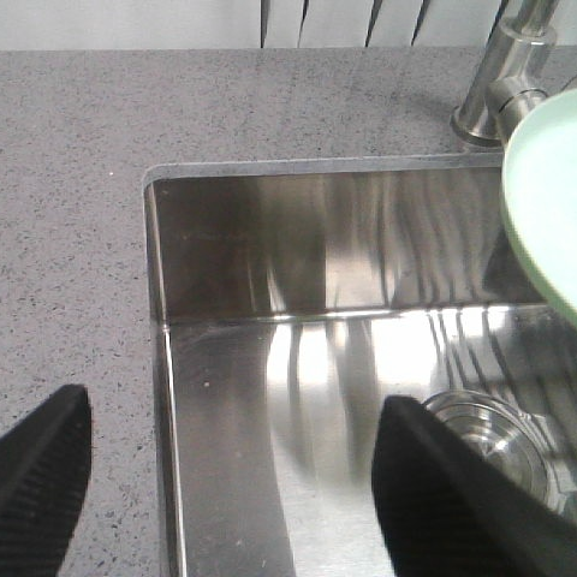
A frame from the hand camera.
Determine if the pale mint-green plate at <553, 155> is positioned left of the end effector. Nope.
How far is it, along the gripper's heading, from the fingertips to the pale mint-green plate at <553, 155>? Approximately 26.5 cm.
